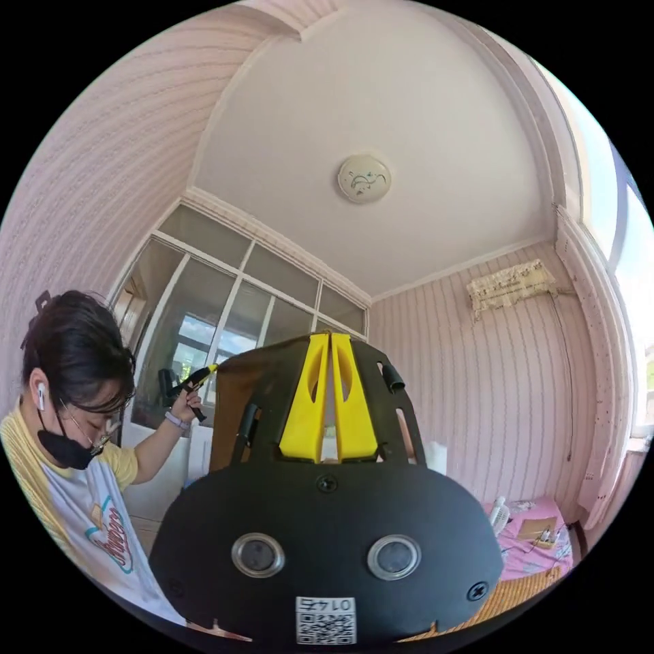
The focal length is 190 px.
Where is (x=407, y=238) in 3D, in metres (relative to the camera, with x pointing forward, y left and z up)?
(2.148, -1.002, 1.192)

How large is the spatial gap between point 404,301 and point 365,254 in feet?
3.307

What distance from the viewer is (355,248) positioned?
95.77 inches

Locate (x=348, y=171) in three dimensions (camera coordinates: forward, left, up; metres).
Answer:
(1.469, -0.190, 1.567)

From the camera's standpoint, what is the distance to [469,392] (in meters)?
1.718

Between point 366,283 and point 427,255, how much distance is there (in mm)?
1075

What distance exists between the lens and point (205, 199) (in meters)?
1.810

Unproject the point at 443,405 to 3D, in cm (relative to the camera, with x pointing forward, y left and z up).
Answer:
(188.6, -132.7, -84.1)

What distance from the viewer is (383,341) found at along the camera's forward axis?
2931 millimetres

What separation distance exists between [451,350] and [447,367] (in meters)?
0.218

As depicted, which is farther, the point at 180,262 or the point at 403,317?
the point at 403,317

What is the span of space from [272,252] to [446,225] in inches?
89.03

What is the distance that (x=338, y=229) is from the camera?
2193 millimetres

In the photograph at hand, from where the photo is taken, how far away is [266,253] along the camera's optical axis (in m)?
2.338

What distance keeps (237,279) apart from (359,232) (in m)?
1.590

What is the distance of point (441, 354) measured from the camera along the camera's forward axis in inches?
84.97

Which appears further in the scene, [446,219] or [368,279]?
[368,279]

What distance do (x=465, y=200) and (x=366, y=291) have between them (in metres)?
2.085

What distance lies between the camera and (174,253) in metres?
1.654

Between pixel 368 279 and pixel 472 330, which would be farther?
pixel 368 279

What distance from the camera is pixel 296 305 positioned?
244.0 cm
